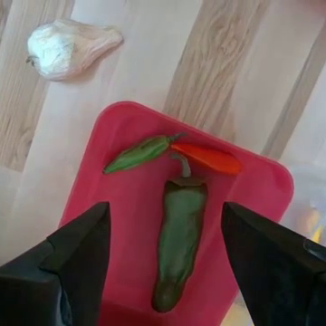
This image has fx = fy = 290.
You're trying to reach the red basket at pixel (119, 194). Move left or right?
Left.
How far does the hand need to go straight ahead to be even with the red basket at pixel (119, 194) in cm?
12.5 centimeters.
